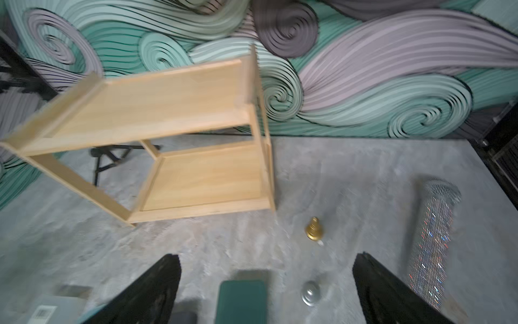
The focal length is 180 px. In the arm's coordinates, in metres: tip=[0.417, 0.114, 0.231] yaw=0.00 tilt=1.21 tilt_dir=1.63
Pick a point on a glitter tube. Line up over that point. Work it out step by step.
Glitter tube: at (441, 193)
Going straight down, the gripper lands at: (286, 312)
Offset right in the picture ≈ 0.283 m
Offset up in the picture ≈ 0.151 m
Picture right, in the arm's axes = (cos(yaw), sin(yaw)) = (cos(0.00), sin(0.00)) = (1.000, 0.000)
Picture up, in the arm's axes = (-sin(yaw), cos(yaw)) = (0.000, 1.000)
Move = offset right × picture right + offset up × picture up = 0.283 × (1.000, 0.000) + 0.151 × (0.000, 1.000) = (0.283, 0.151) m
New position = tip + move = (0.417, 0.114) + (0.283, 0.151) = (0.700, 0.265) m
Distance to move = √(0.283² + 0.151²) = 0.321 m
Lined up before the move (within 0.02 m)? 0.321 ≥ 0.02, so no
